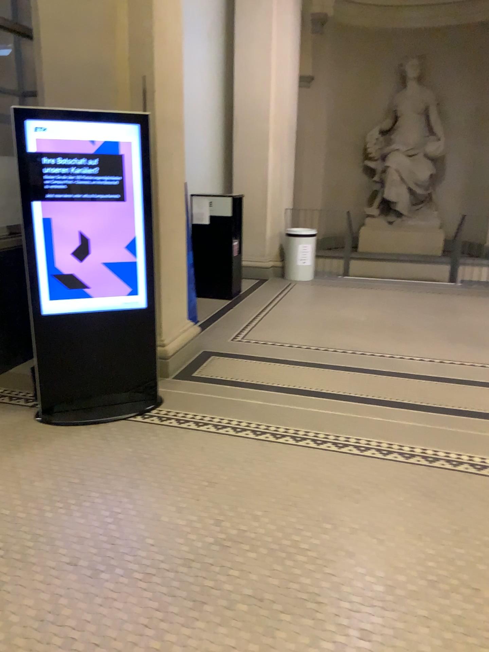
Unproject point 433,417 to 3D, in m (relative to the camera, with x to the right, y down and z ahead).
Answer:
(1.22, 0.64, 3.48)

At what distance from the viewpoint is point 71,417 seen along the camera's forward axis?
3.32 m

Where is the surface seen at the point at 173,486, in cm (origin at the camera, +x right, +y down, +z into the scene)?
(-35, 83, 267)

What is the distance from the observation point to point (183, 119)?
474 centimetres

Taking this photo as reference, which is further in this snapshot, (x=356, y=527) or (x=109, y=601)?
(x=356, y=527)

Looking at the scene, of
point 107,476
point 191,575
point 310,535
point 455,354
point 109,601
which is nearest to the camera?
point 109,601

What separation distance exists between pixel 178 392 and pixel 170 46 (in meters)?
2.43

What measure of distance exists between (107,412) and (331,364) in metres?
1.85

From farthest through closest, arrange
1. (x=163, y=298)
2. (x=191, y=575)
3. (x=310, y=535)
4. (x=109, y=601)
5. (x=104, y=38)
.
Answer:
(x=163, y=298)
(x=104, y=38)
(x=310, y=535)
(x=191, y=575)
(x=109, y=601)

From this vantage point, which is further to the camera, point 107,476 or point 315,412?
point 315,412

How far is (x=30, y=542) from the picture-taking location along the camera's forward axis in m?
2.26

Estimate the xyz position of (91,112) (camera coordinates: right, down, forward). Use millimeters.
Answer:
(-894, -1218, 3186)

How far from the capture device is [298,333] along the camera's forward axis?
4953 millimetres

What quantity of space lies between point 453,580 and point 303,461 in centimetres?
101

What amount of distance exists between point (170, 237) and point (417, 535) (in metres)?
2.69

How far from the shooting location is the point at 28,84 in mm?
3766

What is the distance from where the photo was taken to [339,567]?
7.02ft

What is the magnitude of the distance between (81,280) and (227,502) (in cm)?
161

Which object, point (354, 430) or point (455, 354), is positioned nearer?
point (354, 430)

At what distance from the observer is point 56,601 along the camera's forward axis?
195cm

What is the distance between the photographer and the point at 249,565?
215 cm

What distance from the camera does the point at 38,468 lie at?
2.81 metres

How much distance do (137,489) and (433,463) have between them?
1.57m
